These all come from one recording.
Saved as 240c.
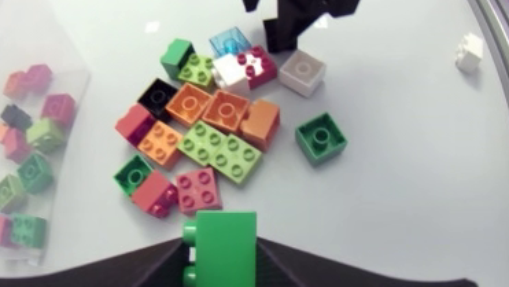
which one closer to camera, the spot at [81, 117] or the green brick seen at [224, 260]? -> The green brick seen at [224, 260] is the nearer one.
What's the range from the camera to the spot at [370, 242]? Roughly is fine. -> About 231 millimetres.
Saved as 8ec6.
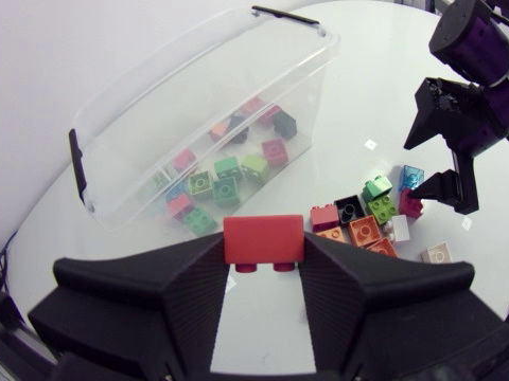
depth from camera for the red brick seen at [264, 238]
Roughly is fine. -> The red brick seen at [264, 238] sits about 97 millimetres away.
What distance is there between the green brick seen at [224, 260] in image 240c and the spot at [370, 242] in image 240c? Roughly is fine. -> approx 178 millimetres
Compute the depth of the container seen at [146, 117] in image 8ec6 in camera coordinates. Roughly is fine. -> I'd say 295 millimetres.
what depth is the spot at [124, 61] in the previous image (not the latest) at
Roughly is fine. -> 328 millimetres.
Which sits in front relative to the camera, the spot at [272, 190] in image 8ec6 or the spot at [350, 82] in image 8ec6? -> The spot at [272, 190] in image 8ec6, by the look of it.
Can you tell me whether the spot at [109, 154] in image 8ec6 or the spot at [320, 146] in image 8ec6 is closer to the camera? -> The spot at [109, 154] in image 8ec6.
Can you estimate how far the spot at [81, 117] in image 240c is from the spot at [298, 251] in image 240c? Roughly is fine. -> Close to 305 millimetres.
